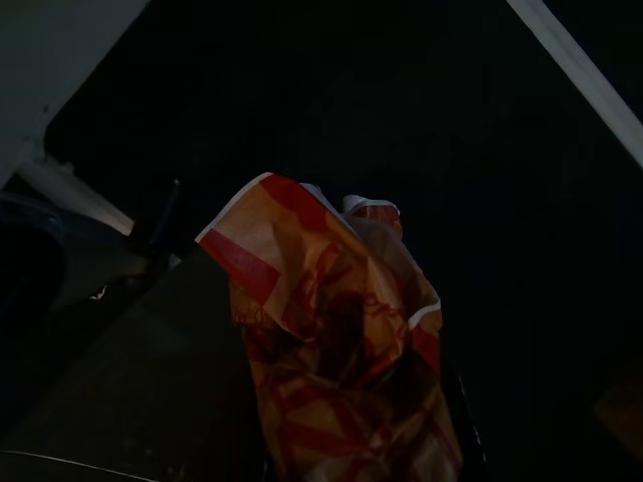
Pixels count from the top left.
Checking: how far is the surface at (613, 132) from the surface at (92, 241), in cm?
67.7 centimetres.
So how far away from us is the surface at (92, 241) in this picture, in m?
0.401 metres.
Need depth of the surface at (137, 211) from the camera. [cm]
60.8 centimetres.
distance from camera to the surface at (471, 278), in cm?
59.5 centimetres.
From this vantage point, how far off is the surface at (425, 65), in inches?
22.4 inches.
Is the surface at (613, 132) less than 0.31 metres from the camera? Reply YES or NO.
NO.
